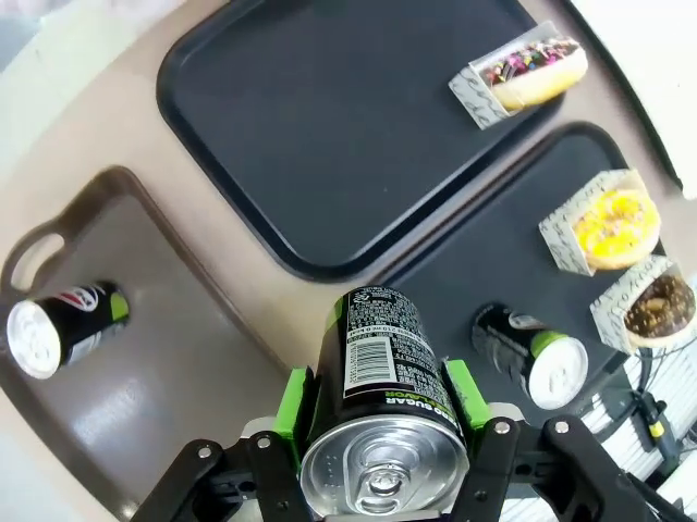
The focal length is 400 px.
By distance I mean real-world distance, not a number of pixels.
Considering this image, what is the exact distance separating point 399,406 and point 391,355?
1.09 inches

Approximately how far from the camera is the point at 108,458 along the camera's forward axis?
33.5cm

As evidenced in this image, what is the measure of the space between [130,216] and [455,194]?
11.36 inches

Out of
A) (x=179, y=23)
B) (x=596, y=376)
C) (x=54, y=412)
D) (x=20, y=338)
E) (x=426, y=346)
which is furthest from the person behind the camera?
(x=596, y=376)

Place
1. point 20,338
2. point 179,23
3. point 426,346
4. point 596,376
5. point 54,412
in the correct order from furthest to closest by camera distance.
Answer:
point 596,376
point 54,412
point 179,23
point 20,338
point 426,346

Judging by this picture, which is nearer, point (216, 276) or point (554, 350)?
point (554, 350)

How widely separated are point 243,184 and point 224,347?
0.467 feet

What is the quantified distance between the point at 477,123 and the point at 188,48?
0.269m

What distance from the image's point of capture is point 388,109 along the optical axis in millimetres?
320

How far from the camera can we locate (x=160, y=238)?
315mm

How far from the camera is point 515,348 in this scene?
26.7 cm

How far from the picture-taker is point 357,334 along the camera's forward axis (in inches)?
5.53

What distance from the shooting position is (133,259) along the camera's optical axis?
0.315 m

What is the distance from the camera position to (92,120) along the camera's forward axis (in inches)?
11.64

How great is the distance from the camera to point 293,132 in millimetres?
316

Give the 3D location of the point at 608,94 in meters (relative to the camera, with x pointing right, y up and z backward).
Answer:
(0.286, 0.190, -0.339)

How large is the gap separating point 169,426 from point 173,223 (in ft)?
0.644

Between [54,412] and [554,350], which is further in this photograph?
[54,412]

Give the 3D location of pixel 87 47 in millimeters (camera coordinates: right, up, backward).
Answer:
(-257, 216, -285)

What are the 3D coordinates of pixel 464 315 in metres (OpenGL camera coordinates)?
(0.106, -0.045, -0.350)

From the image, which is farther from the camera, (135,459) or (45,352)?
(135,459)

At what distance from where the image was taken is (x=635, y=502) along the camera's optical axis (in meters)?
0.061

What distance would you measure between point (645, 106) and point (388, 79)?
11.16 inches
